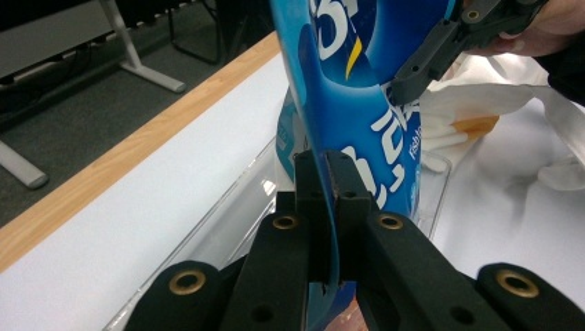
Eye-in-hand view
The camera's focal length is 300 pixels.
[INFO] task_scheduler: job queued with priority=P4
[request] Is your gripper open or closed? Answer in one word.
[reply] Closed
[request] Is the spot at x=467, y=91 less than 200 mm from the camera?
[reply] no
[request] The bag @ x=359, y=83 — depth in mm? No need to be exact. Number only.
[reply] 112
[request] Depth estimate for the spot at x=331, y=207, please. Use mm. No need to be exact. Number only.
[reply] 78
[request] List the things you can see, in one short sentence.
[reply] I can see a blue package, black gripper fingers, a clear tray, a white table with a wooden edge, crumpled white material, part of a hand and grey metal legs on a dark carpet.
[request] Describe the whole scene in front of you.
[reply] Black gripper fingers are pinching the edge of a shiny blue package with white lettering, above a clear plastic tray on a white table with a wooden edge. Another black gripper with a hand behind it is at the upper right, near some crumpled white material. Dark carpet and grey metal legs are visible in the background.
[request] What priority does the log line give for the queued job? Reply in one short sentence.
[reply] The job was queued with priority P4.
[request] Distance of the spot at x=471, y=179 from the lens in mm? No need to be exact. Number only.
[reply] 347
